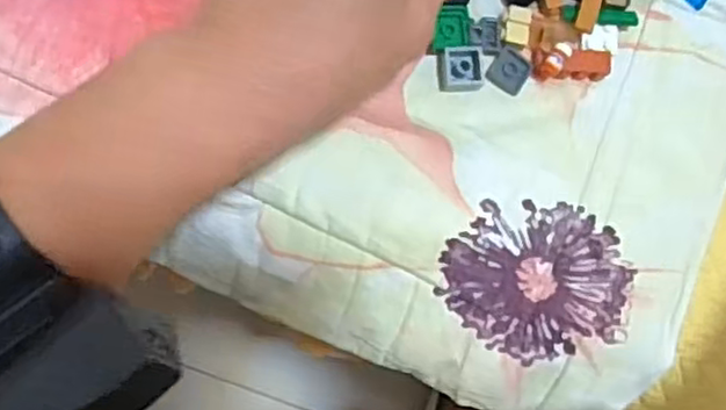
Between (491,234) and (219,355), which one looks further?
(219,355)

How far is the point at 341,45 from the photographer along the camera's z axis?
0.822 ft

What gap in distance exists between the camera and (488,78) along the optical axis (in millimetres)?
334

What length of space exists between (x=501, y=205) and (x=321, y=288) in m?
0.085

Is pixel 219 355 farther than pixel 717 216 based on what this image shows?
Yes

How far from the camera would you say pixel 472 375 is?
33.8cm

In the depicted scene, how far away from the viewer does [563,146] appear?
338 millimetres

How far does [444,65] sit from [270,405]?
530 mm

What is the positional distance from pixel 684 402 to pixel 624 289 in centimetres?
7.0

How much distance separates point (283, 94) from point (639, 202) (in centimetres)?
17.6

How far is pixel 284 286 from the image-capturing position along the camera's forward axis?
33.1 cm

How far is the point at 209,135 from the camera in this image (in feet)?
0.799

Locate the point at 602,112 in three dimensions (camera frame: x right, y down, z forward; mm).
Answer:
(104, -40, 342)

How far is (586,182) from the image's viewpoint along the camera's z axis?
1.111 feet

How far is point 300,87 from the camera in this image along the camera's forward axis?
0.249 metres

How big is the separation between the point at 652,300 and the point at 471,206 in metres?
0.088

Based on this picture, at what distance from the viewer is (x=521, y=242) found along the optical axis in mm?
332

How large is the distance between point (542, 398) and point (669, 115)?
0.137m

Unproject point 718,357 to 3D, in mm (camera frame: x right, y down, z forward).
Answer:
(160, 69, 347)

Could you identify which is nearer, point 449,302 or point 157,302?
point 449,302

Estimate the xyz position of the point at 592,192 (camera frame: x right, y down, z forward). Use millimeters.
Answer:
(100, -5, 338)
